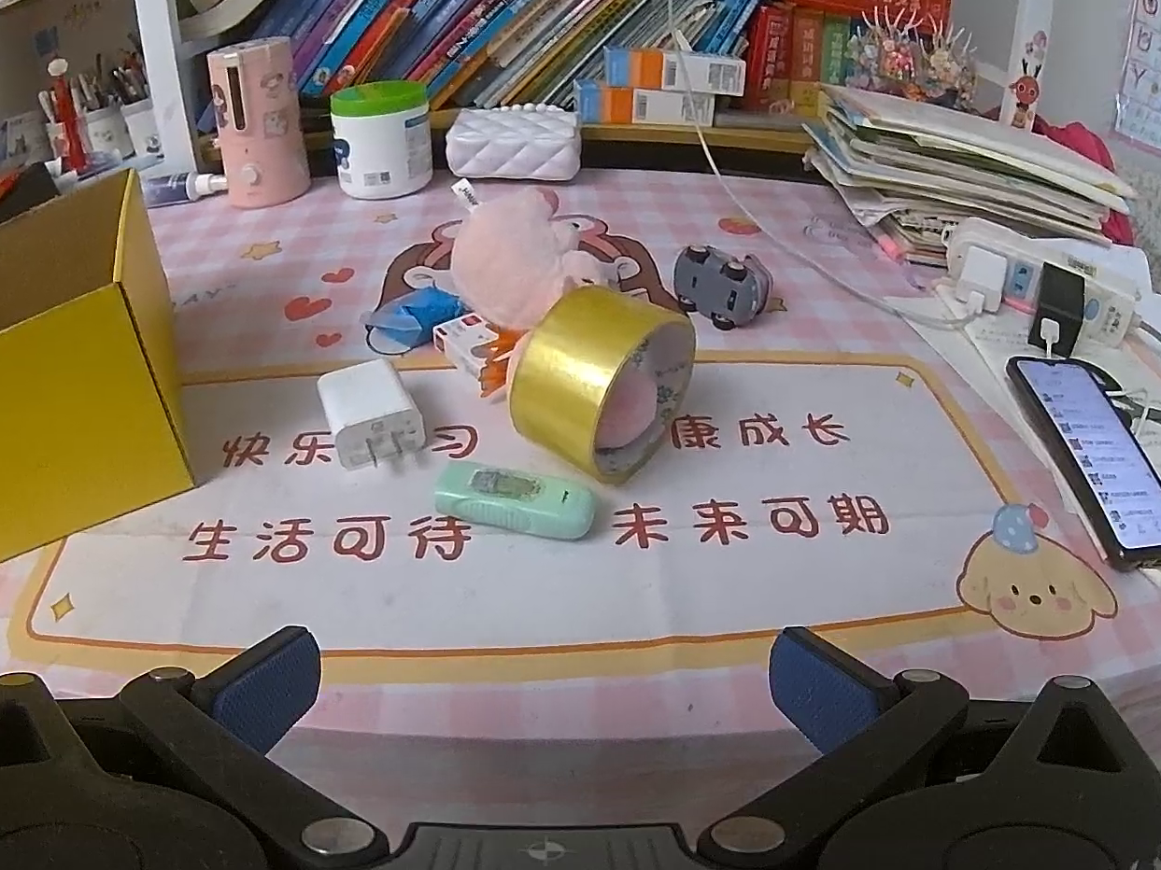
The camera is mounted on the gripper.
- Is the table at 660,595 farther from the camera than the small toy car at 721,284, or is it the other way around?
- the small toy car
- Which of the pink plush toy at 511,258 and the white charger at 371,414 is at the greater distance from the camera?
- the pink plush toy
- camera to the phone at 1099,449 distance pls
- 31.1 cm
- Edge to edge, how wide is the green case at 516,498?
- 2.7 cm
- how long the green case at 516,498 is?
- 7.1 cm
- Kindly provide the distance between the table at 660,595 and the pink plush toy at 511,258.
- 20.8 cm
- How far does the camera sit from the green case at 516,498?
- 29.4 cm
